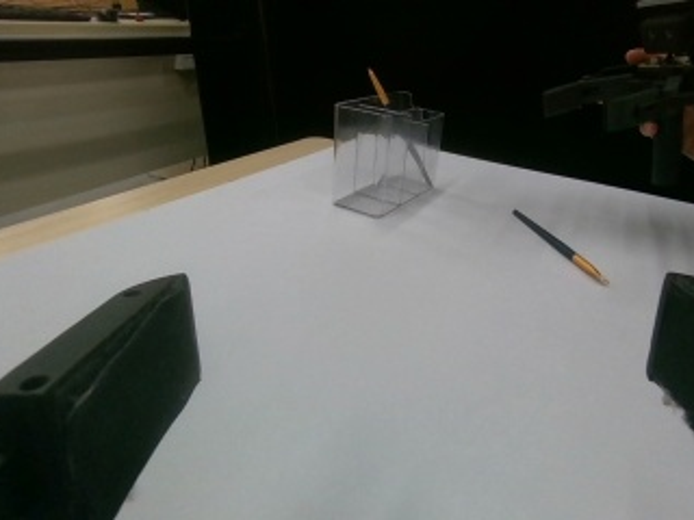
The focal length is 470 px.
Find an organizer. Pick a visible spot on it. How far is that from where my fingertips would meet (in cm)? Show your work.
Where the fingertips would meet: pixel (415, 291), depth ≈ 11.4 cm
Organizer: pixel (387, 159), depth ≈ 44.0 cm
Forward = object depth - fingertip depth = 44.0 - 11.4 = 32.6 cm
Right of the fingertips ≈ 0.1 cm
Down from the fingertips ≈ -10.2 cm
Straight-line distance = √(forward² + right² + down²) = √(32.6² + 0.1² + (-10.2)²) = 34.2 cm
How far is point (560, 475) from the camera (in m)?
0.219
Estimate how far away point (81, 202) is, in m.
1.520
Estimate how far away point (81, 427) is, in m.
0.059
